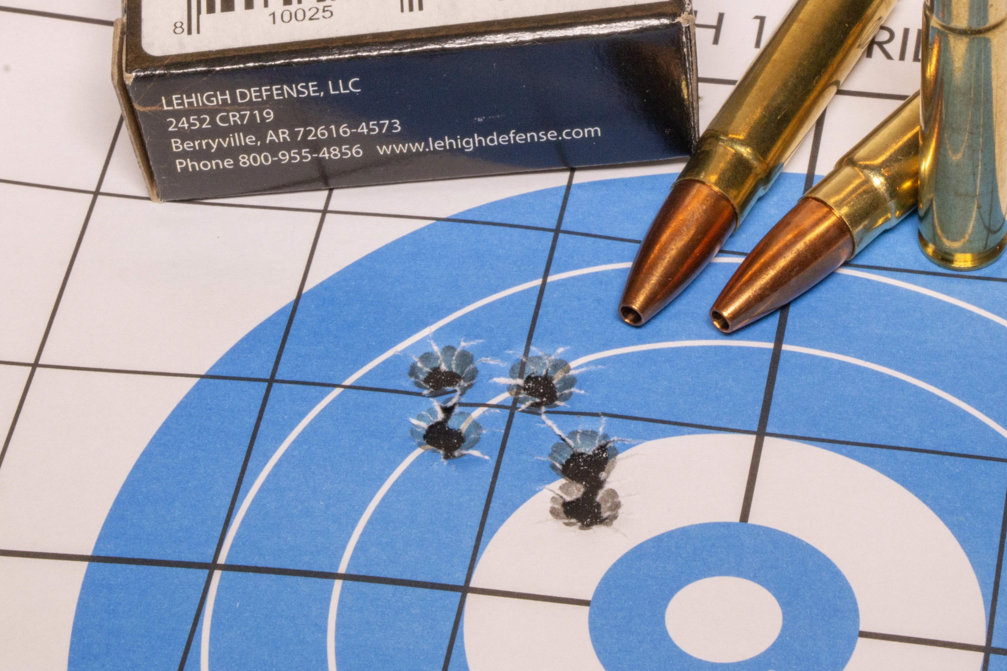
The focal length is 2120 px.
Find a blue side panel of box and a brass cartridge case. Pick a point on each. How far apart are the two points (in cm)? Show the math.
Blue side panel of box: pixel (415, 113), depth ≈ 24.5 cm
Brass cartridge case: pixel (965, 120), depth ≈ 22.7 cm
Difference across the image ≈ 6.0 cm
Depth difference = 24.5 − 22.7 = 1.8 cm
Total distance = √(difference across the image² + depth difference²) = √(6.0² + 1.8²) = 6.3 cm
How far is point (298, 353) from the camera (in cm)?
24.3
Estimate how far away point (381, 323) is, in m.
0.245
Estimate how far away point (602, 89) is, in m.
0.243
